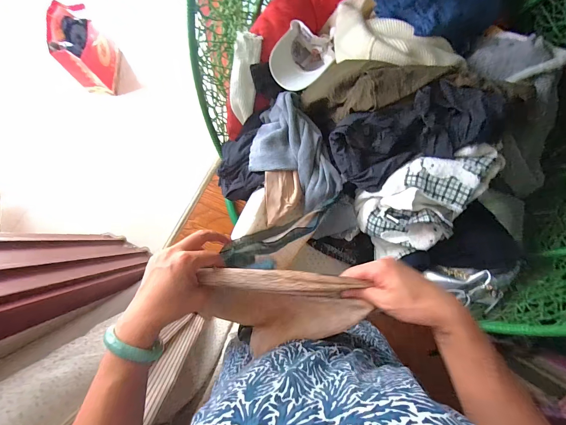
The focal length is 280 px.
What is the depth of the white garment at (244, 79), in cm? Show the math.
Endpoints: (249, 32), (239, 123)
Real size ≈ 27.5 cm
Size in pixels = √((249 − 239)² + (123 − 32)²) = 92 px
Depth = focal length × real size / size in pixels = 280 × 27.5 / 92 = 83.7 cm
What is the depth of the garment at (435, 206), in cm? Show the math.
Endpoints: (360, 229), (501, 144)
Real size ≈ 42.6 cm
Size in pixels = √((501 − 360)² + (229 − 144)²) = 165 px
Depth = focal length × real size / size in pixels = 280 × 42.6 / 165 = 72.3 cm
